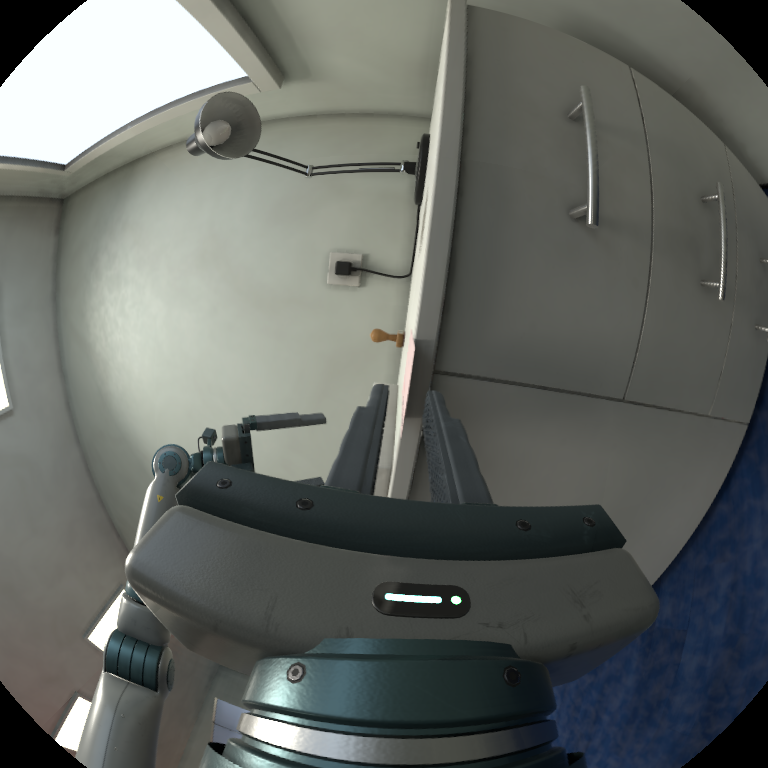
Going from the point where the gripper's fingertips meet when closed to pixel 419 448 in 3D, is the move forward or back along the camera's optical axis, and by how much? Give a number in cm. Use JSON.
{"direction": "forward", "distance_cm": 9.4}

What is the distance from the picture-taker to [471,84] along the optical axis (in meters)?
0.176

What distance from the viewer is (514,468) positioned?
0.989ft

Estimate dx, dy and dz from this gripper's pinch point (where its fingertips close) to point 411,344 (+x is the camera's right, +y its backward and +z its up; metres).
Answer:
(0.010, -0.062, 0.050)

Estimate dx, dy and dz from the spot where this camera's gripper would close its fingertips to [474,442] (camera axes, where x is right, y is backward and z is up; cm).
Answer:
(8.0, -8.7, -4.8)

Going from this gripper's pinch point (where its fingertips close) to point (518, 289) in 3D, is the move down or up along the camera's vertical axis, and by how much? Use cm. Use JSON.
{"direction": "up", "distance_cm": 10.2}

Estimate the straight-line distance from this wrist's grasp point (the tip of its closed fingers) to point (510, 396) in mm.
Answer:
131

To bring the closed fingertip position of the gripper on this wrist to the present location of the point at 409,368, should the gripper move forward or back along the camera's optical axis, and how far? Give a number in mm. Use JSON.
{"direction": "forward", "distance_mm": 41}

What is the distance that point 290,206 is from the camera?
2.141 feet

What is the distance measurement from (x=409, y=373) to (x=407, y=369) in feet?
0.156

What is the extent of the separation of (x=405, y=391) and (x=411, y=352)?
38 mm

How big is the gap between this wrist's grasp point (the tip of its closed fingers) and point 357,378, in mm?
587

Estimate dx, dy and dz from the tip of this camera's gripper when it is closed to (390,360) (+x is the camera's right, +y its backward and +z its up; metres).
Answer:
(0.001, -0.558, 0.075)

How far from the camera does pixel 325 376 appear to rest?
792mm

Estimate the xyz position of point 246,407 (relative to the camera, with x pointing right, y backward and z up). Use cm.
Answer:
(-42.9, -84.2, -7.3)

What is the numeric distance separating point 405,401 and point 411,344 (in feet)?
0.192

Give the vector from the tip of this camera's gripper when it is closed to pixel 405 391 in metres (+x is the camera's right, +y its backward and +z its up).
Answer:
(0.004, -0.059, 0.007)

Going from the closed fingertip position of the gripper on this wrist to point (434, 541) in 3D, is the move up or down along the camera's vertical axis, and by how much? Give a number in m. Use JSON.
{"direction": "down", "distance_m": 0.023}

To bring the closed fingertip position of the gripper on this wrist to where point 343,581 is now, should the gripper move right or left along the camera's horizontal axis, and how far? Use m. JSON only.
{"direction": "left", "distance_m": 0.024}

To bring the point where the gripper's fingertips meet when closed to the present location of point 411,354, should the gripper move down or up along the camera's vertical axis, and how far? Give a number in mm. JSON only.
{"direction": "up", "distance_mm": 39}
